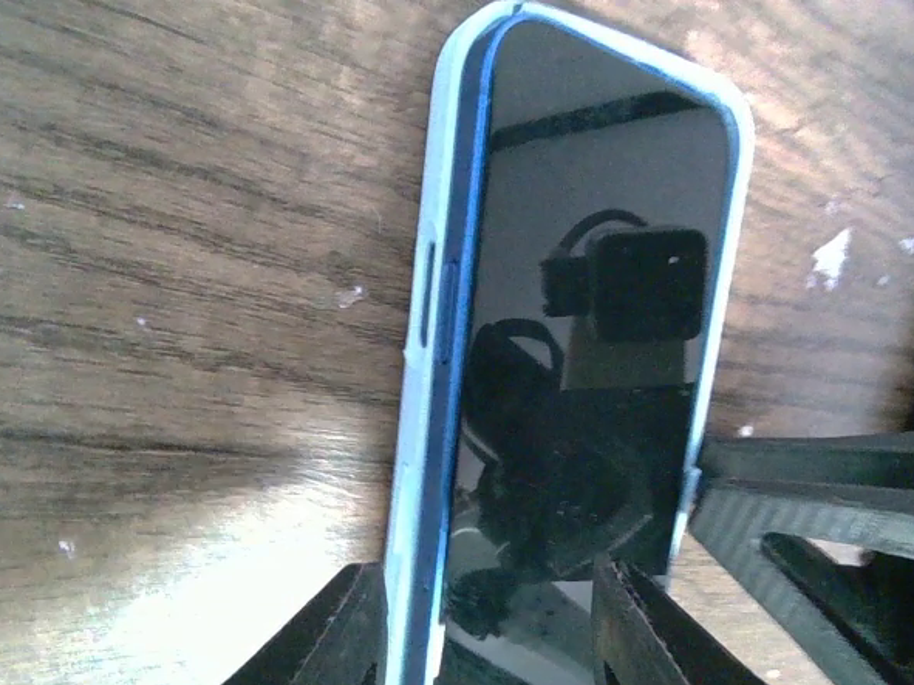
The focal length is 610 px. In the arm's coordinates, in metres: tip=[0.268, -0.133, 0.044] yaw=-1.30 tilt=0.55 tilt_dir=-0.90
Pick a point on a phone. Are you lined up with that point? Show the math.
Phone: pixel (588, 158)
Where the gripper would land: (418, 525)
Offset right in the picture ≈ 0.037 m
Offset up in the picture ≈ 0.070 m
Picture right, in the arm's axes = (cos(yaw), sin(yaw)) = (cos(-1.30), sin(-1.30)) = (0.267, -0.964)
Picture up, in the arm's axes = (-sin(yaw), cos(yaw)) = (0.964, 0.267)
Move = offset right · picture right + offset up · picture up = 0.037 · (0.267, -0.964) + 0.070 · (0.964, 0.267) = (0.077, -0.017) m
Goal = tip + move = (0.268, -0.133) + (0.077, -0.017) = (0.345, -0.150) m
Length of the move = √(0.077² + (-0.017)²) = 0.079 m
Lined up (within 0.02 m)? 0.079 ≥ 0.02, so no
